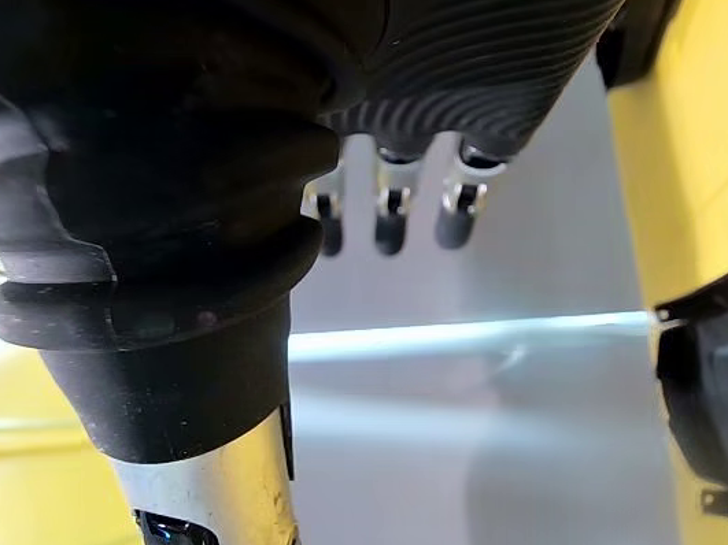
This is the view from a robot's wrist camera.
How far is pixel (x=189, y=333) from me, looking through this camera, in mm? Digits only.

61

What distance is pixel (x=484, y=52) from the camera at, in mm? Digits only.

77

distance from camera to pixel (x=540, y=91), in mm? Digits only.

89

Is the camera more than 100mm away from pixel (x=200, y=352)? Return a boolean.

False

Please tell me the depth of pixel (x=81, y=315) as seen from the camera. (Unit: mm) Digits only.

57

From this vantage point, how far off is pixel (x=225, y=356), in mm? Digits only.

71

